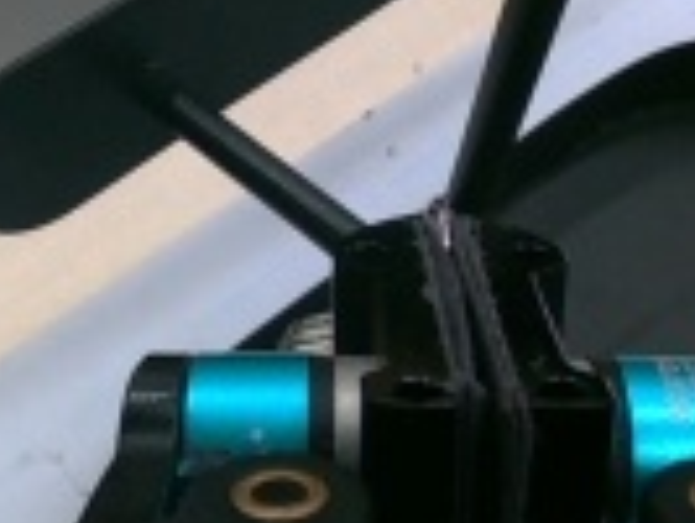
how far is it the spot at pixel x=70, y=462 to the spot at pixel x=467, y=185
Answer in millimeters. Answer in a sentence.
A straight line from the spot at pixel x=70, y=462 to the spot at pixel x=467, y=185 would be 127 mm long.
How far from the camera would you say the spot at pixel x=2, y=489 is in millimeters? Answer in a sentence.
The distance between the lens and the spot at pixel x=2, y=489 is 292 mm.
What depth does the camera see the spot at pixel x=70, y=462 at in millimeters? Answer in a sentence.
The distance between the lens and the spot at pixel x=70, y=462 is 298 mm.
